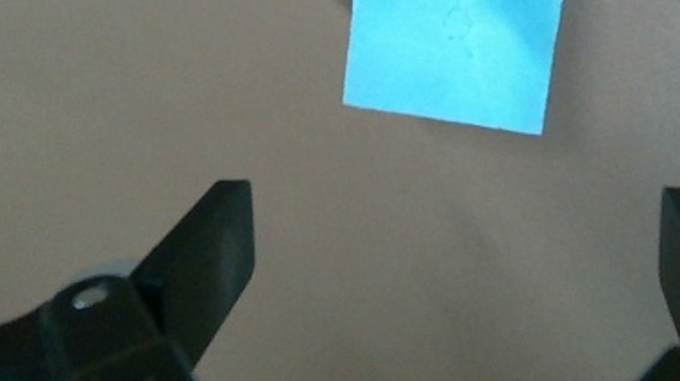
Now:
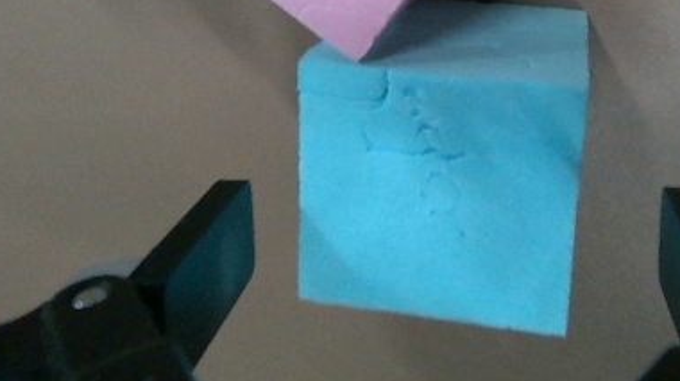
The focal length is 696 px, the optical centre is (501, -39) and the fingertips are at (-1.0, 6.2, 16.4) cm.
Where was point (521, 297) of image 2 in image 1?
[511, 105]
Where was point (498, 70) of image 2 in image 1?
out of view
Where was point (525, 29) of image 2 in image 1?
out of view
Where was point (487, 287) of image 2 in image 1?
[486, 95]
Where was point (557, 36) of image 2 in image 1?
out of view
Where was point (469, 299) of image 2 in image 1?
[473, 105]
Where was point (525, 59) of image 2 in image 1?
out of view
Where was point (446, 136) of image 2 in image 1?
out of view
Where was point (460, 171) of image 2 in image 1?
[474, 7]
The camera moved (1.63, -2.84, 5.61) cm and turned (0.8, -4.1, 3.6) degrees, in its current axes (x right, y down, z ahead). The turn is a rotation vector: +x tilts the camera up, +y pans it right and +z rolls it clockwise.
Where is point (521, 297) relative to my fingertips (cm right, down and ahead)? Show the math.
Same point in image 1: (511, 105)
Lens distortion: small
With the camera's turn undone = (511, 105) rotated by (-0.8, 4.1, -3.6) degrees = (570, 113)
Disparity in y = 113 - 297 = -184 px
Pixels from centre = 113 - (-39) = 152 px
Depth = (focal length × move down - pixels from centre × move ahead) / disparity = (696 × (-2.84) - 152 × 5.61) / (-184) = (-1976.64 - 852.72) / (-184) = -2829.36 / (-184) = 15.4 cm
Right of the camera = (x - centre x) × depth / focal length = (521 - 501) × 15.4 / 696 = 0.4 cm
Down from the camera = (y - centre y) × depth / focal length = (297 - (-39)) × 15.4 / 696 = 7.4 cm
From the fingertips = (right, down, depth) - fingertips = (0.4, 7.4, 15.4) - (-1.0, 6.2, 16.4) = (1.4, 1.2, -1.0) cm
If I closed now, would that point be between the fingertips? maybe
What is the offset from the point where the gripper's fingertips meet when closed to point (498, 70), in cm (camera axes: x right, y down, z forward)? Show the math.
Same point in image 1: out of view, so can't triangulate
Estimated depth ≈ 14.6 cm
Right of the camera = (x - centre x) × depth / focal length = (498 - 501) × 14.6 / 696 = -0.1 cm
Down from the camera = (y - centre y) × depth / focal length = (70 - (-39)) × 14.6 / 696 = 2.3 cm
From the fingertips = (right, down, depth) - fingertips = (-0.1, 2.3, 14.6) - (-1.0, 6.2, 16.4) = (0.9, -3.9, -1.8) cm
If I closed now, would that point be between the fingertips? no
